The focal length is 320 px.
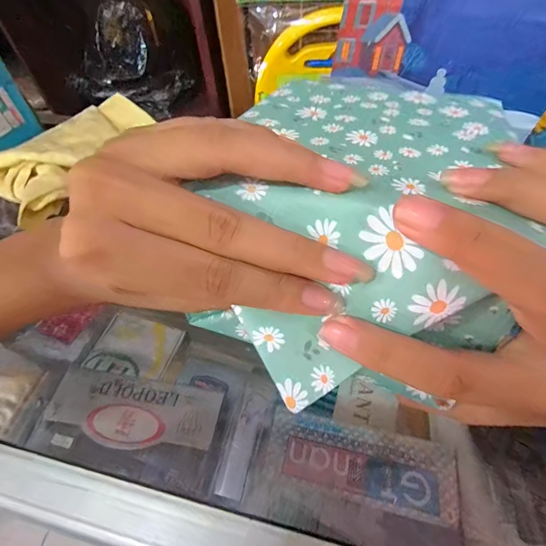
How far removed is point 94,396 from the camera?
0.318m

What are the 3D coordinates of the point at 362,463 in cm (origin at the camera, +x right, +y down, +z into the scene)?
(7.9, 16.8, 28.3)

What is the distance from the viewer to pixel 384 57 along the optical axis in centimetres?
37.8

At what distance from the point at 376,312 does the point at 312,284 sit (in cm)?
2.7

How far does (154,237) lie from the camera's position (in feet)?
0.339

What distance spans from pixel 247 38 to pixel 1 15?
0.423 m

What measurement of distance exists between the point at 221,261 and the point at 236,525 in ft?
0.470

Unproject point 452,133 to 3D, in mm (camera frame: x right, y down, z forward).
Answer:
(90, -70, 160)

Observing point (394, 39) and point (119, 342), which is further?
point (119, 342)

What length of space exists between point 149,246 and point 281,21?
530 millimetres

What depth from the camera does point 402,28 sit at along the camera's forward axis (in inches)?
14.05

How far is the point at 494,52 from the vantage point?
35.5cm

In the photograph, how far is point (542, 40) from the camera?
0.335 meters

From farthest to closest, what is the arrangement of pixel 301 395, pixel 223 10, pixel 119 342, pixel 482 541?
pixel 119 342
pixel 223 10
pixel 482 541
pixel 301 395

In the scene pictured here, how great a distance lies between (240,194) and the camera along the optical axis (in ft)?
0.398

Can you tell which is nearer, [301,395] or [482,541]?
[301,395]

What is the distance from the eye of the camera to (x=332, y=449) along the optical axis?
29.2 centimetres

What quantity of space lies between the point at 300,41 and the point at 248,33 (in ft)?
0.271

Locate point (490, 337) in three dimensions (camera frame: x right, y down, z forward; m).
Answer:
(0.083, 0.025, 0.122)

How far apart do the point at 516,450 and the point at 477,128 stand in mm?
287

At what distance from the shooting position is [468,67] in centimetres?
37.1

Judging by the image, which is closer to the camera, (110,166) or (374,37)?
(110,166)

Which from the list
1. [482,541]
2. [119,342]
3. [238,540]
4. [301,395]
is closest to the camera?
[301,395]
